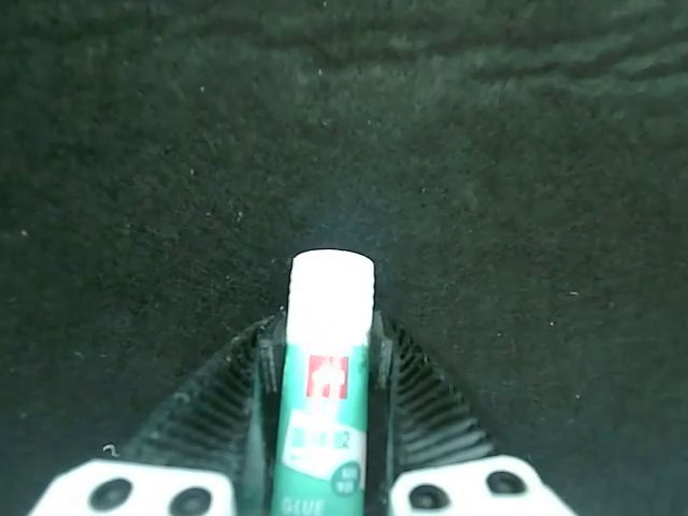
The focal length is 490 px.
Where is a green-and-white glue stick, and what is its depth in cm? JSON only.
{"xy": [324, 411], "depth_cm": 11.1}
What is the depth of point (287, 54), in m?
0.137
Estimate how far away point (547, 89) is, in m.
0.143
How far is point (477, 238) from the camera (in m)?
0.149
